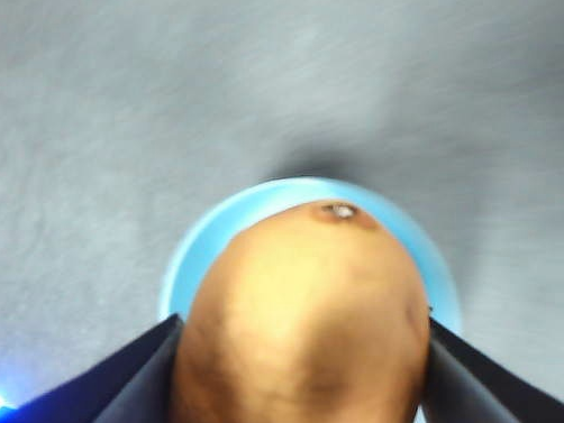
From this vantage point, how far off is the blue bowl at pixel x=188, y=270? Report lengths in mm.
The camera is 216 millimetres from the blue bowl at pixel x=188, y=270.
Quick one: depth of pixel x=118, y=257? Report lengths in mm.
Close to 274 millimetres.
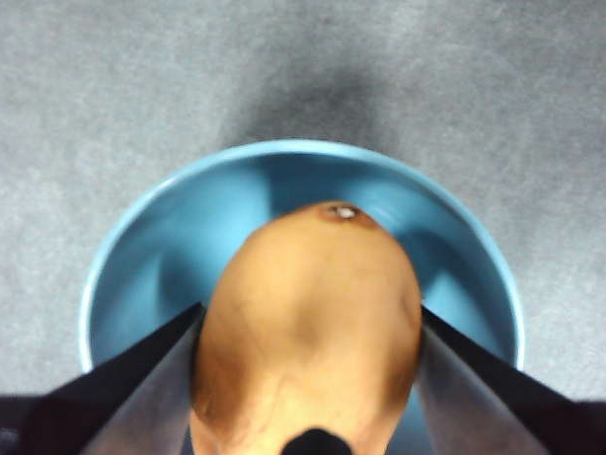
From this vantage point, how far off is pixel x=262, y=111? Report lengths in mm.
The camera is 157 millimetres from pixel x=262, y=111.
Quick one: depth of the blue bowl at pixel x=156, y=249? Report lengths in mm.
Close to 135 millimetres.
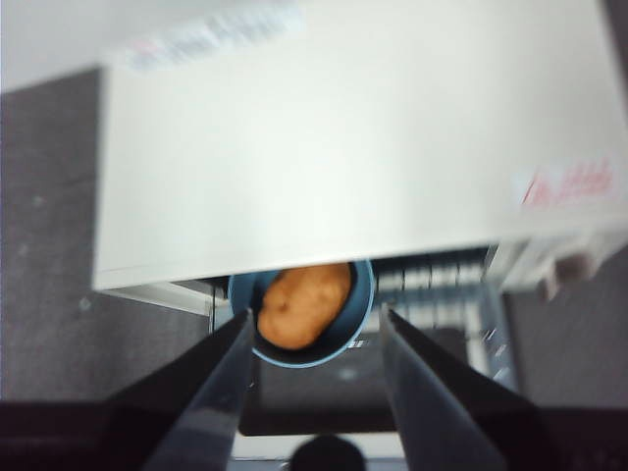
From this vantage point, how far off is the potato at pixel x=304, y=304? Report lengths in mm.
The camera is 343 millimetres from the potato at pixel x=304, y=304.
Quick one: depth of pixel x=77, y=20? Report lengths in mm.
Close to 574 millimetres.
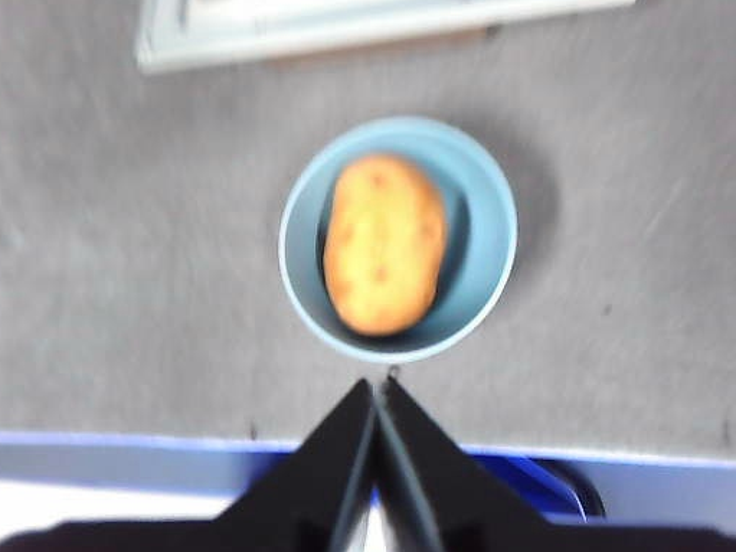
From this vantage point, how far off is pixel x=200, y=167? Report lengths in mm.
The camera is 422 millimetres from pixel x=200, y=167.
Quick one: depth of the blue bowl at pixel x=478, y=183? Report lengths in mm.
Close to 326 millimetres.
